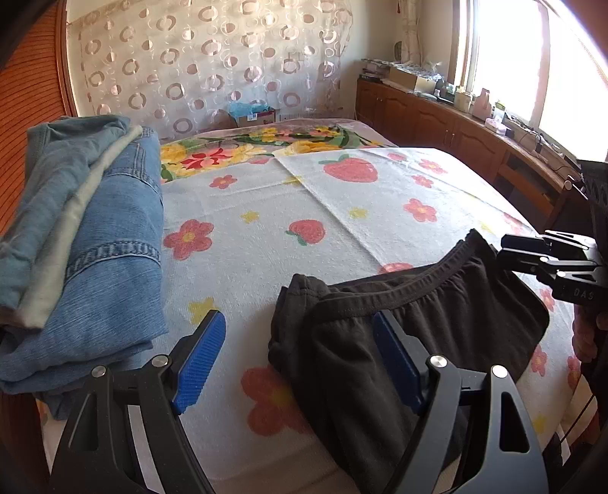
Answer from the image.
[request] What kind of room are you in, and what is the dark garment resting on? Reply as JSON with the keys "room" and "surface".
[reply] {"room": "bedroom", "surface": "bed with a patterned sheet"}
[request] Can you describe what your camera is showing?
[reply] A dark garment lies between two gripper fingers with blue pads on a bed with a strawberry and flower print sheet, with a pile of folded clothes to the left, another gripper at the right, and a wooden cabinet by a bright window.
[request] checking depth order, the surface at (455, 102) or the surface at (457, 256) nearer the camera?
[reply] the surface at (457, 256)
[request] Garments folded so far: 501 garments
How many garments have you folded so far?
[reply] I have folded 501 garments so far.
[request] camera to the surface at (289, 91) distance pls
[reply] ~62.7 in
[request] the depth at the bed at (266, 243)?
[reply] ~8.3 in
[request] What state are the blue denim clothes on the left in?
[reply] Folded and stacked
